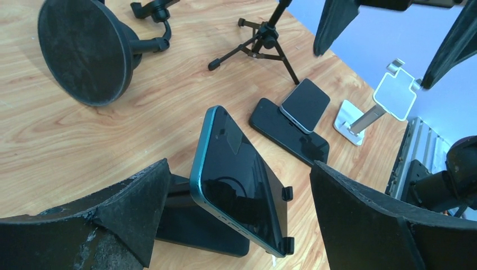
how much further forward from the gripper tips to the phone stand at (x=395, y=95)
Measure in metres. 0.223
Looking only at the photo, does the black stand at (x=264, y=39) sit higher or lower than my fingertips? higher
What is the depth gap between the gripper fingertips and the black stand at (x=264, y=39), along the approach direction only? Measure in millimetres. 319
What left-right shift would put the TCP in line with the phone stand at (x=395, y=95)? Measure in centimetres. right by 25.1
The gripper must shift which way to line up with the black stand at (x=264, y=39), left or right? right
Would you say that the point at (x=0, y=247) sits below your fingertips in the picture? yes
